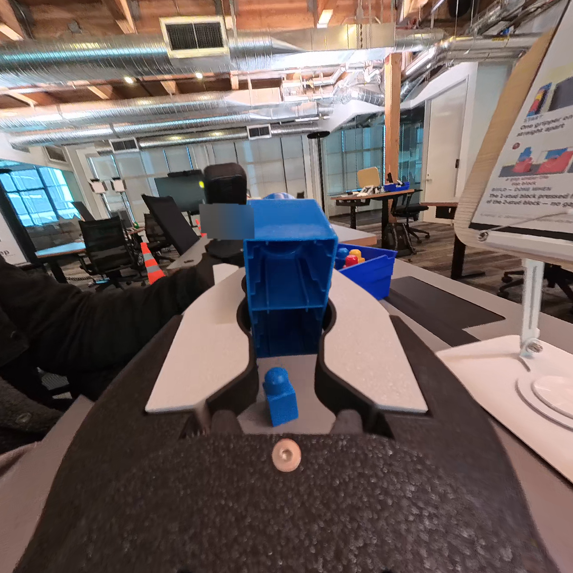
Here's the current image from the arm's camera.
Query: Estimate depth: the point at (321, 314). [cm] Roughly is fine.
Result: 10 cm
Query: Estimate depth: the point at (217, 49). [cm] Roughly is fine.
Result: 270 cm
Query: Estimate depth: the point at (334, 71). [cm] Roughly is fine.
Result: 441 cm
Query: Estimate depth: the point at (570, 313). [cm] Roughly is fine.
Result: 157 cm
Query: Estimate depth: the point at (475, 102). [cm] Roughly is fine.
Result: 396 cm
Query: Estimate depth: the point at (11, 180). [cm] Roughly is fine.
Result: 485 cm
